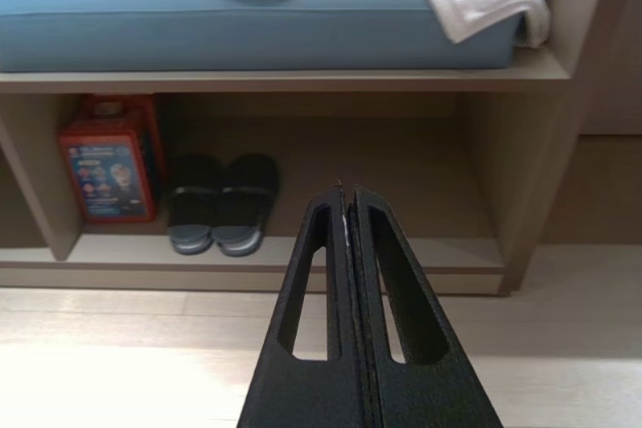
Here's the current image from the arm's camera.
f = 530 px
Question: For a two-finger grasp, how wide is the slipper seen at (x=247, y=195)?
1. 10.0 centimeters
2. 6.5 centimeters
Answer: 1.

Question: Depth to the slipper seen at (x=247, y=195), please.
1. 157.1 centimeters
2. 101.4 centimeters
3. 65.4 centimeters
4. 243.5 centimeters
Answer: 2.

